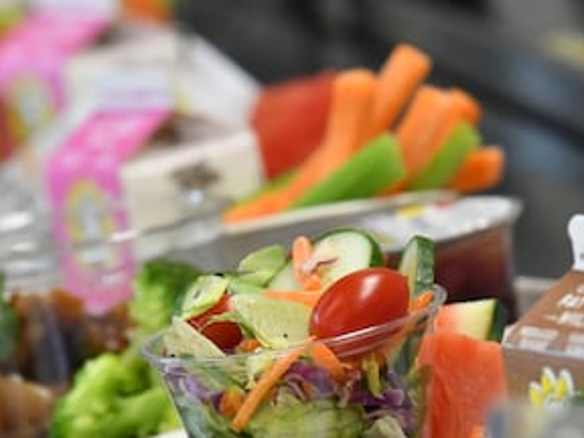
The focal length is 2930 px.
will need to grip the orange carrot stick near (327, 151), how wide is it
0.4 in.
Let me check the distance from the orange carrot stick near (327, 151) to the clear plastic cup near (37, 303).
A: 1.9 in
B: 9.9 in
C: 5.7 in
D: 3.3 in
C
